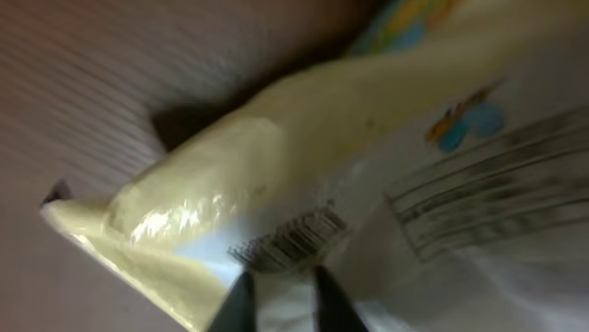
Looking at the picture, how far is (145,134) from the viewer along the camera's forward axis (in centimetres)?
11.5

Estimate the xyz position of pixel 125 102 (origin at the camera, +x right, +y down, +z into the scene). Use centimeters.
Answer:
(-5.1, -1.9, 11.2)

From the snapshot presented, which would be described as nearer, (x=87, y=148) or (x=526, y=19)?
(x=526, y=19)

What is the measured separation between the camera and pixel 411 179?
104mm

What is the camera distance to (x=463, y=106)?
97 millimetres

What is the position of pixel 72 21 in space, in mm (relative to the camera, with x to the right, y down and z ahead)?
(-62, -41, 104)

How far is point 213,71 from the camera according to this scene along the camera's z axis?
106 mm

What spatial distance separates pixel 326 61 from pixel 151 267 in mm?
78

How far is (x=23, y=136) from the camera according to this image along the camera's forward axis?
0.119 metres

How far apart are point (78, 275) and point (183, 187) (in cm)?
7.0

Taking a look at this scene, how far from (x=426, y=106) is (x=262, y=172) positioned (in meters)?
0.044

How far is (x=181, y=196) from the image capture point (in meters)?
0.105

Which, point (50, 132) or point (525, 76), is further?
point (50, 132)

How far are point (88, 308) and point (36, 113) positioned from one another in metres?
0.078

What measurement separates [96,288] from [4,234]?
39mm

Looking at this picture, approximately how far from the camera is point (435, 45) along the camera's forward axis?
0.094 m

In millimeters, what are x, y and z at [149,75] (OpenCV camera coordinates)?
(-41, -26, 108)

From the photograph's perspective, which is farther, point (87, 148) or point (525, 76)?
point (87, 148)

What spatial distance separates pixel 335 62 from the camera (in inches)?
3.93

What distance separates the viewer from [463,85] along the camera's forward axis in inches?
3.77
